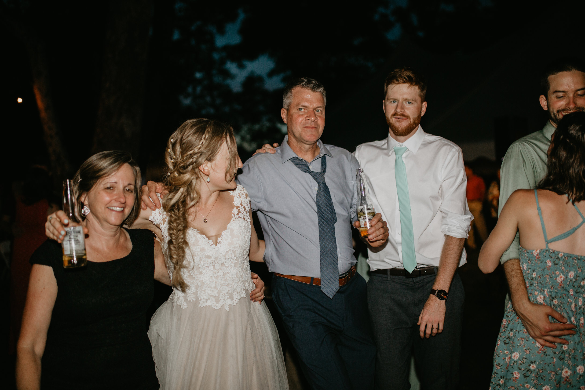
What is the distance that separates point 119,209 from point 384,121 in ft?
22.4

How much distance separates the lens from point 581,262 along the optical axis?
1862 millimetres

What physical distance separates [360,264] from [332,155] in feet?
3.61

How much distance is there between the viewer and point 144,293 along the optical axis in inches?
79.1

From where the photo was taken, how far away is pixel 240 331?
6.93 ft

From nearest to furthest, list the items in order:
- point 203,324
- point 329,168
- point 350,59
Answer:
point 203,324 < point 329,168 < point 350,59

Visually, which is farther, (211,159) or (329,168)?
(329,168)

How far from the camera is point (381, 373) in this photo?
241cm

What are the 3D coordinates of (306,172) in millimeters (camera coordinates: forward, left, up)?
(2535, -92, 152)

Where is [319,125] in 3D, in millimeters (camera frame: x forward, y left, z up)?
(2600, -184, 479)

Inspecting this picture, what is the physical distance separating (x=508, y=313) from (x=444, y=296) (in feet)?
1.11

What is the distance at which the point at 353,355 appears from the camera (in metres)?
2.42

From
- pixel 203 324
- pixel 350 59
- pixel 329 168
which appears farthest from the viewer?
pixel 350 59

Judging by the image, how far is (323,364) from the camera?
89.6 inches

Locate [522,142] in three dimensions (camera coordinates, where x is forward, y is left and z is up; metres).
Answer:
(2.31, -1.41, 0.32)

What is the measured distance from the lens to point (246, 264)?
2275 mm

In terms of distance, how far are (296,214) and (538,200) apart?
134cm

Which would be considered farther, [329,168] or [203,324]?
[329,168]

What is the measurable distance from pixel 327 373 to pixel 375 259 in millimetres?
767

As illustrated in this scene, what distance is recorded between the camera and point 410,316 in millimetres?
2371

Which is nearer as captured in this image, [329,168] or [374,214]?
[374,214]

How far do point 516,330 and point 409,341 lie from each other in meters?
0.66

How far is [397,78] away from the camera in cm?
247
